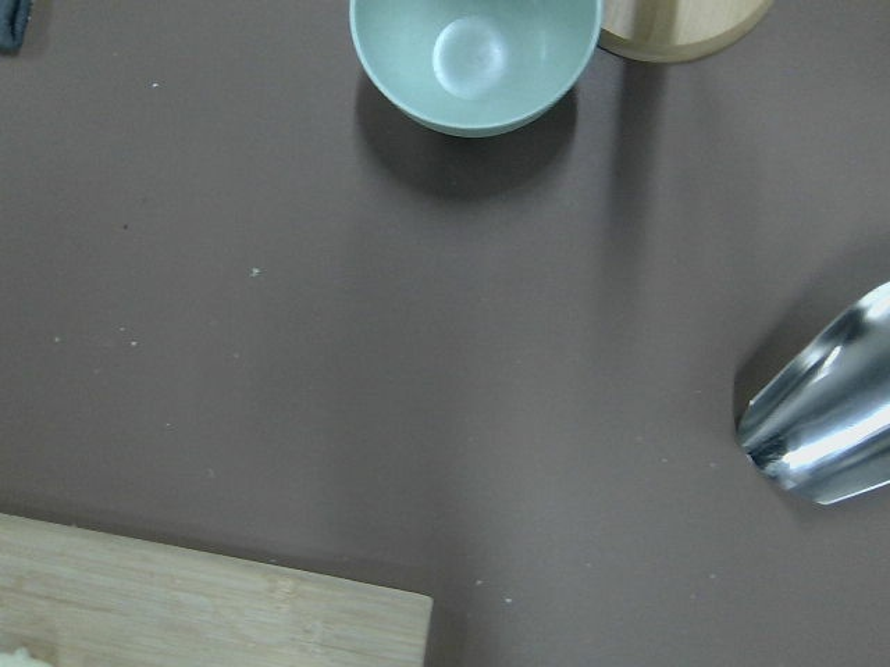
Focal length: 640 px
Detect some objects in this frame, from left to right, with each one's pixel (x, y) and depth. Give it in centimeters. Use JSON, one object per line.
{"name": "wooden cutting board", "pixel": [70, 596], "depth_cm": 36.5}
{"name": "light green bowl", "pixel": [474, 68], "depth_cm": 38.2}
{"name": "shiny metal scoop", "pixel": [819, 428], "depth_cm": 33.4}

